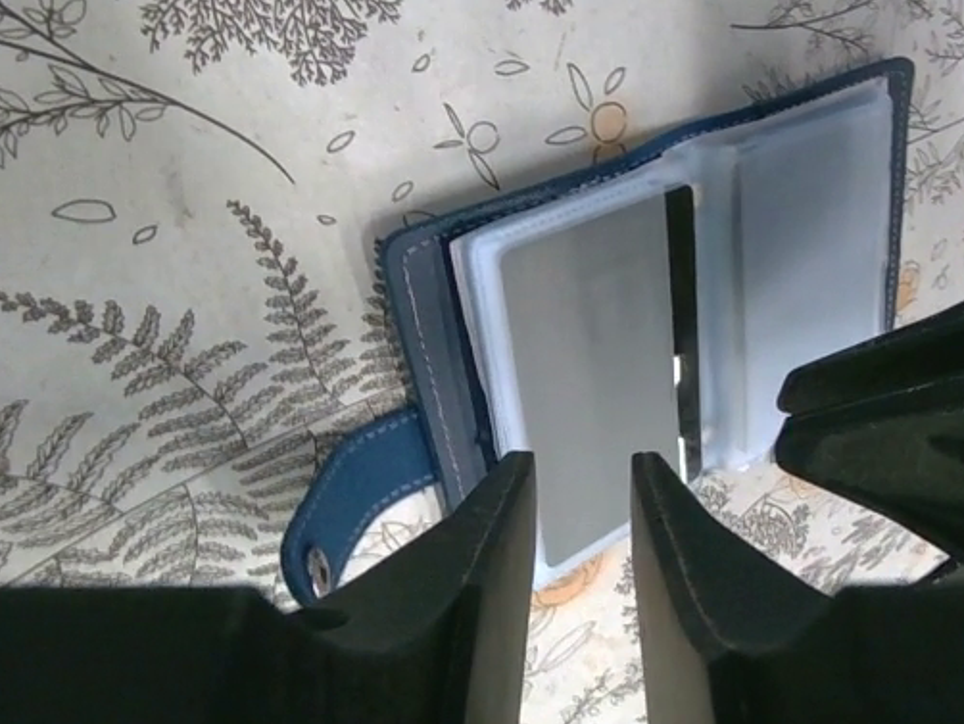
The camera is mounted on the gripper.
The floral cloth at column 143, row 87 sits 95 mm from the gripper's fingertips.
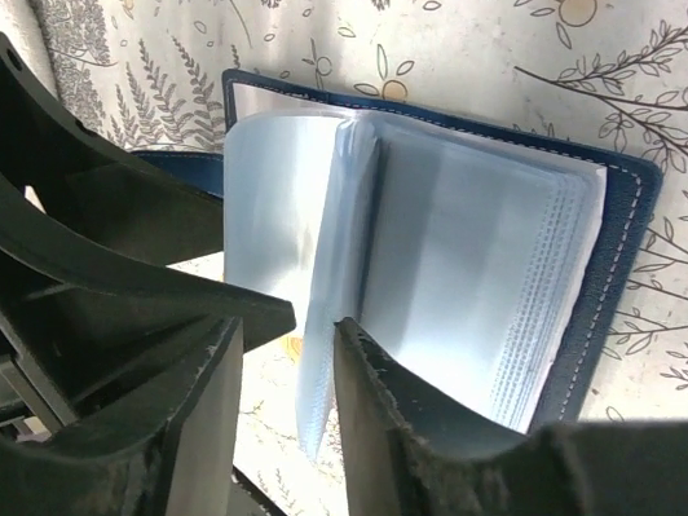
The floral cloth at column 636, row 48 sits 108 mm from the gripper's fingertips.
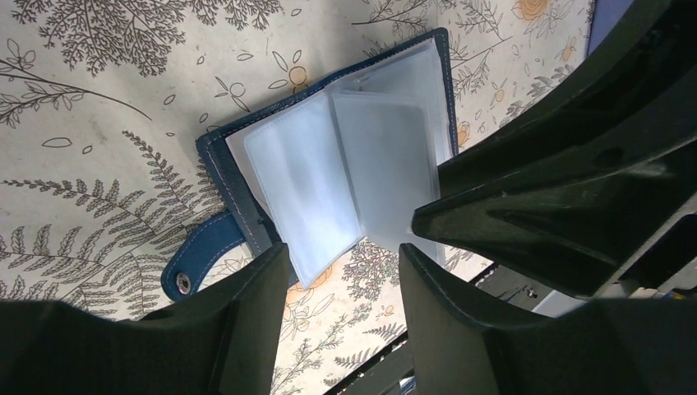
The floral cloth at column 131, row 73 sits 110 mm from the gripper's fingertips.
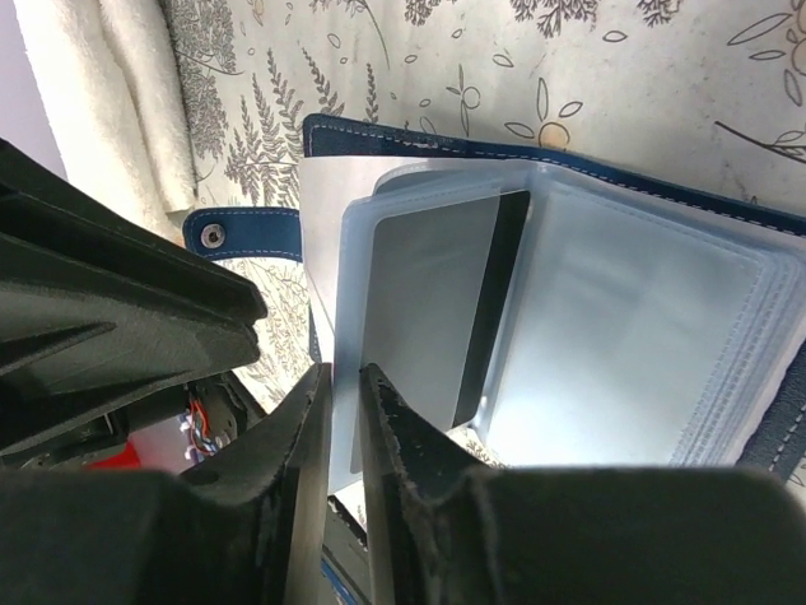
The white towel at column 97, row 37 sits 280 mm from the gripper's fingertips.
